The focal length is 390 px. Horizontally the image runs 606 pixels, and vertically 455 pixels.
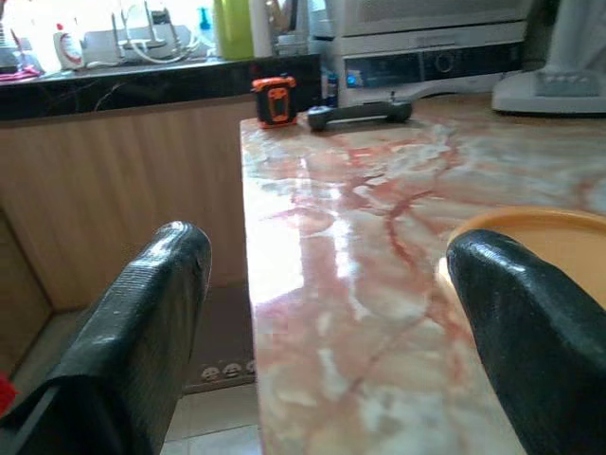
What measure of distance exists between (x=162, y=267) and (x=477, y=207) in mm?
367

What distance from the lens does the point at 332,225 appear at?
1.210 ft

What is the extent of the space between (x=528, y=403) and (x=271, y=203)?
0.365 m

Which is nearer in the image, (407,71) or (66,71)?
(407,71)

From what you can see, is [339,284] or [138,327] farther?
[339,284]

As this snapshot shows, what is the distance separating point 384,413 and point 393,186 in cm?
30.0

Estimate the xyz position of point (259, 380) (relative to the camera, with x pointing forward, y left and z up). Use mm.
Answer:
(207, 25, -84)

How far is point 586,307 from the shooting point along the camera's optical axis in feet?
0.213

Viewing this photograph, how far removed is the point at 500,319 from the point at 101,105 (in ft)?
4.100

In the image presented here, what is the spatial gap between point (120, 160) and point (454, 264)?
1.273 meters

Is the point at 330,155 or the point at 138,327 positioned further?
the point at 330,155

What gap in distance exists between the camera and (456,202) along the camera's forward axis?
0.396 meters

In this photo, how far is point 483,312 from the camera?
8.7cm

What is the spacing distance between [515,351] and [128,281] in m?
0.075

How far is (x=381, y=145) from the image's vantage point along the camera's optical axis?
595 millimetres

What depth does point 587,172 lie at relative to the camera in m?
0.449

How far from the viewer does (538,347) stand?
0.220 feet

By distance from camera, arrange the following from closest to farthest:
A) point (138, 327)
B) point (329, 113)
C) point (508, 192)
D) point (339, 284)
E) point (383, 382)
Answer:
point (138, 327), point (383, 382), point (339, 284), point (508, 192), point (329, 113)

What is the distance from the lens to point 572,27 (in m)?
0.728

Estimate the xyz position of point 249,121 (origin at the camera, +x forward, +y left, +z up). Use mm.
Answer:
(852, 127, 226)

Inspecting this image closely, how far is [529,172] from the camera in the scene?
456 mm

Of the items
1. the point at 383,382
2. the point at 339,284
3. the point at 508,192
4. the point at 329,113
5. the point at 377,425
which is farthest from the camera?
the point at 329,113

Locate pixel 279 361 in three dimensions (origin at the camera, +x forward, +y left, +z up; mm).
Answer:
(219, 16, -79)
